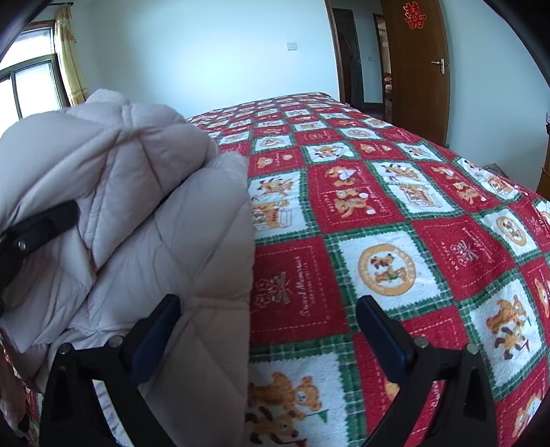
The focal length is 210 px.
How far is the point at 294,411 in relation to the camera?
3.58 inches

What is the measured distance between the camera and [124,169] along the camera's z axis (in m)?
0.09

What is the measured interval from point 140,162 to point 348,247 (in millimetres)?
175

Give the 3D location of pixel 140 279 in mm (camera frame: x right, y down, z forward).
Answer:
(-76, 31, 101)

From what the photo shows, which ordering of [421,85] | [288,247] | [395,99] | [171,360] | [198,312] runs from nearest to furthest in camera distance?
1. [171,360]
2. [198,312]
3. [288,247]
4. [421,85]
5. [395,99]

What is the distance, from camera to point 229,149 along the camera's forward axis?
1.450ft

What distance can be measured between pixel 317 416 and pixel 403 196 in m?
0.24

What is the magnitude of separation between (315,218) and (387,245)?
8.1 cm

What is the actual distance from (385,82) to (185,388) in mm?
4614

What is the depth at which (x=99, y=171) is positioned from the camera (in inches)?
3.13

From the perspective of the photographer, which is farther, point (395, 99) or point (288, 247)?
point (395, 99)

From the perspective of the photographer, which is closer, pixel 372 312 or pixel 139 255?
pixel 372 312

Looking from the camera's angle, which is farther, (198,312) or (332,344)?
(332,344)

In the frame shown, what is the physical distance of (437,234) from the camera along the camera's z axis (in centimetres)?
17.2

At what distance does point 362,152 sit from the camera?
0.33m

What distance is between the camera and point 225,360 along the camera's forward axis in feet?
0.28

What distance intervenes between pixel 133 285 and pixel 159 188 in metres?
0.07

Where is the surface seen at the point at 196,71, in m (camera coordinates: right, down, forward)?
(-0.748, -1.524, 1.616)

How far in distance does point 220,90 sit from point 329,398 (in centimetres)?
228.6

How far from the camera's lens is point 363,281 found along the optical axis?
155 millimetres

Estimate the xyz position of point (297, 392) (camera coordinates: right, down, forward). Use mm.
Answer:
(15, 104, 101)

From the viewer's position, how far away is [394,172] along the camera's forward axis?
0.902 ft

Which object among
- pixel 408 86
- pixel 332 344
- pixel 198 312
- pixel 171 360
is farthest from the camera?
pixel 408 86
